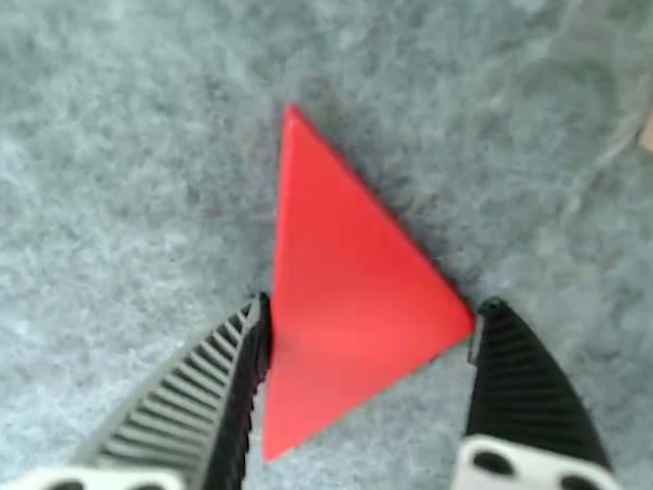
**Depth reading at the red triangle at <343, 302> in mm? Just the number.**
113

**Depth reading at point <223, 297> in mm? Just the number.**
120

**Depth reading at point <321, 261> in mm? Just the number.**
107

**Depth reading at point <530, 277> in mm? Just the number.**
120

